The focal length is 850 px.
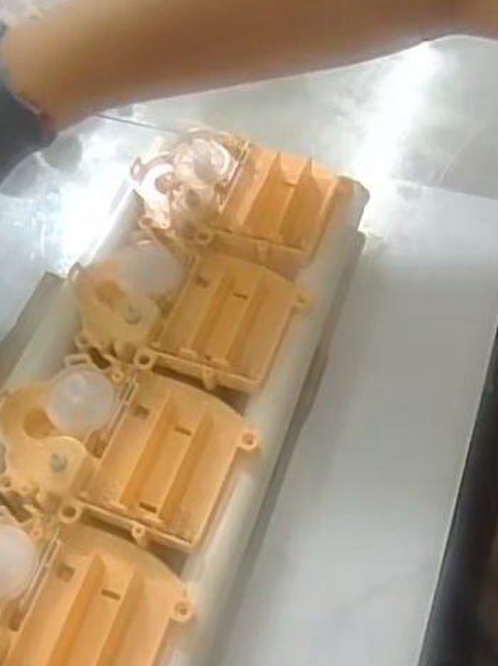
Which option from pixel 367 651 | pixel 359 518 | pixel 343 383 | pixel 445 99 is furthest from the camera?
pixel 445 99

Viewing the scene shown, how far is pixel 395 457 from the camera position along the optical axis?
0.377 metres

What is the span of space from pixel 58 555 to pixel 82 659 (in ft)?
0.129

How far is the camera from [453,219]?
1.487 ft

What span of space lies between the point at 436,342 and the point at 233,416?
0.386 feet

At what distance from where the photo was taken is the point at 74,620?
0.310 meters

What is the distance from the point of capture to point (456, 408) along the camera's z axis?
0.393 meters

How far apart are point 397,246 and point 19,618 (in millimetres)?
258

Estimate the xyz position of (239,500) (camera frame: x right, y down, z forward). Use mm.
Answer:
(-4, 65, 335)

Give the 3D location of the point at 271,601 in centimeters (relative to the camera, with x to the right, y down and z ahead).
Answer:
(0.8, 10.5, 33.9)

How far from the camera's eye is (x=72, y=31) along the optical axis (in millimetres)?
323

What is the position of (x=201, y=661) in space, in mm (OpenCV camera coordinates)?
(-17, 116, 303)

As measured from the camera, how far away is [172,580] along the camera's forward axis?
0.316m

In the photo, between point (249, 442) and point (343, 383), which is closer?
point (249, 442)

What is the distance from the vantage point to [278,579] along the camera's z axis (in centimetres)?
34.5

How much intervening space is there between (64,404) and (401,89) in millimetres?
281

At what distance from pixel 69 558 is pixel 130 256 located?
0.141 m

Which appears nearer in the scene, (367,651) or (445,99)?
(367,651)

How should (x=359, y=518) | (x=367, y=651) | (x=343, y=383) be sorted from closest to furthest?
(x=367, y=651)
(x=359, y=518)
(x=343, y=383)

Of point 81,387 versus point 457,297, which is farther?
point 457,297

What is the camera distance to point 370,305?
428 millimetres

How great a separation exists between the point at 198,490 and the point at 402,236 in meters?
0.187

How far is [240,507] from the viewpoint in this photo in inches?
13.16
